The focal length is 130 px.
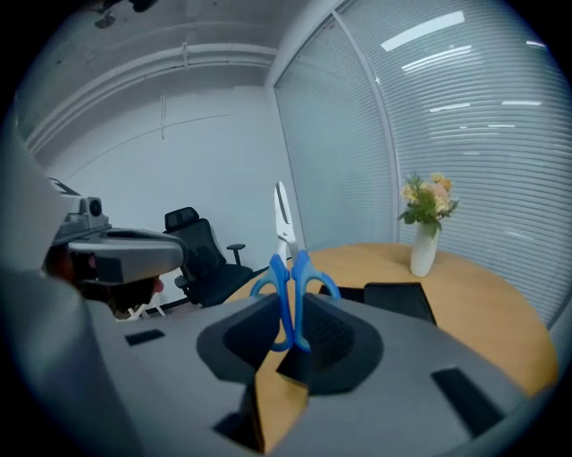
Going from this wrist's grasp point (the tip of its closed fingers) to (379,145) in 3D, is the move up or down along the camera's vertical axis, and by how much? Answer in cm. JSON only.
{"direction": "up", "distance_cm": 50.7}

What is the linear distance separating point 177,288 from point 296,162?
6.723ft

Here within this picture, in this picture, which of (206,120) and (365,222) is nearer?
(365,222)

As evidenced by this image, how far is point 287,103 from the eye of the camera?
1.119 m

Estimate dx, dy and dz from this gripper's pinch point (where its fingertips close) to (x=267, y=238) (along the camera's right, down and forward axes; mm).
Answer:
(-263, 96, 1618)

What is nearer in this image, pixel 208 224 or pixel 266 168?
pixel 208 224

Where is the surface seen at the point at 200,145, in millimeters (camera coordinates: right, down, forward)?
(-980, -910, 1216)

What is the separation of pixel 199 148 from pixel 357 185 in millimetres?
1616

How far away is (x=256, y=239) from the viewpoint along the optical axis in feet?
5.475

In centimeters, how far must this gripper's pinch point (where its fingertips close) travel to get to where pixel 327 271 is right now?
42.8

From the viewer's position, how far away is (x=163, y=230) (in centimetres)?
120.4

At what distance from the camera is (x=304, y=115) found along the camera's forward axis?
100.2 cm

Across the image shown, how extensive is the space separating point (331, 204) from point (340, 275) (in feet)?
2.511

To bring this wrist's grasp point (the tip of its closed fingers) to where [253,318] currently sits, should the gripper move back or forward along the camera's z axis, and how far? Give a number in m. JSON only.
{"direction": "back", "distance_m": 0.038}

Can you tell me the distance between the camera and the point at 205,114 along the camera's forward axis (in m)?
1.147

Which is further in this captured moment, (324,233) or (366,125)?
(324,233)

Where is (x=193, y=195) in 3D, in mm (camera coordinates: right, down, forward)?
(-1050, -347, 1294)

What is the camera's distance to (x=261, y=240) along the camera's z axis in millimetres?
1698

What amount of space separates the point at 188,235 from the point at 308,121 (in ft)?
5.098

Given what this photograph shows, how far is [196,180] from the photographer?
127.6 centimetres

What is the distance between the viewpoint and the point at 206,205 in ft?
4.492

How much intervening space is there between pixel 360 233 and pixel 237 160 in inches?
57.70

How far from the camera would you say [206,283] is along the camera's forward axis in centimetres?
106.4

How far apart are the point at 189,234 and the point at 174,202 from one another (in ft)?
1.420

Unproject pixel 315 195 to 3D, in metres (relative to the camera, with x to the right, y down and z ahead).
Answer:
(0.260, -0.299, 1.250)

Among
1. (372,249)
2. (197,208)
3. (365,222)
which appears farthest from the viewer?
(197,208)

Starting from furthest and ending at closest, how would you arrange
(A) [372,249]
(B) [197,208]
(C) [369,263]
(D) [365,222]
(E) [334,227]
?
(B) [197,208], (E) [334,227], (D) [365,222], (A) [372,249], (C) [369,263]
